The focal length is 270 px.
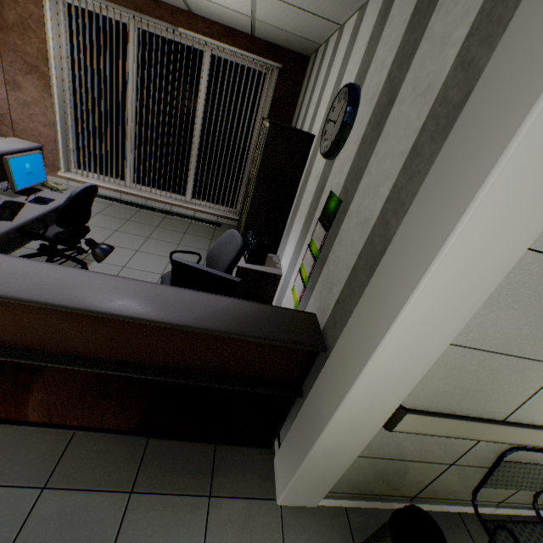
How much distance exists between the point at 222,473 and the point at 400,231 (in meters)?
2.03

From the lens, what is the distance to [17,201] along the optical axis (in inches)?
111

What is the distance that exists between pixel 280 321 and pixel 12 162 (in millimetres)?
3244

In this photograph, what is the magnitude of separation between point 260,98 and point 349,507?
5.86 m

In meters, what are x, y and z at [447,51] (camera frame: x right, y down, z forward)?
(0.76, -0.96, 1.18)

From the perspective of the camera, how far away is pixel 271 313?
174 centimetres

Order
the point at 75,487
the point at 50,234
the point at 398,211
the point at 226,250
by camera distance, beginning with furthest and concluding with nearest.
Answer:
the point at 50,234, the point at 226,250, the point at 75,487, the point at 398,211

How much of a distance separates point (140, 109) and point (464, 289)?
236 inches

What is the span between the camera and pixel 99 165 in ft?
18.0

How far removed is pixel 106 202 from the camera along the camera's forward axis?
5270mm

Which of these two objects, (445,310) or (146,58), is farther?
(146,58)

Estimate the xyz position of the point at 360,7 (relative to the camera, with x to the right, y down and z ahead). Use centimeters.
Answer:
(80, -238, 245)

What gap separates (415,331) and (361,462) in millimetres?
1142

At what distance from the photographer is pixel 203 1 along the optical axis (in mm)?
3582

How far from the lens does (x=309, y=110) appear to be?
12.4ft

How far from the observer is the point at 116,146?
5340 millimetres

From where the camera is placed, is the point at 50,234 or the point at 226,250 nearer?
the point at 226,250

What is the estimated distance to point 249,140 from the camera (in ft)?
17.8

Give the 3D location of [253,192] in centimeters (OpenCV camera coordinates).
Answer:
(-22, -97, 332)

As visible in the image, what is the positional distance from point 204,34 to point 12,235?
13.7 ft

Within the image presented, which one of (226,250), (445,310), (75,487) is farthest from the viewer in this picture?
(226,250)

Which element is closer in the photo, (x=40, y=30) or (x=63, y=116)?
(x=40, y=30)

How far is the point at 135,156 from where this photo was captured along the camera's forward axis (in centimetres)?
545
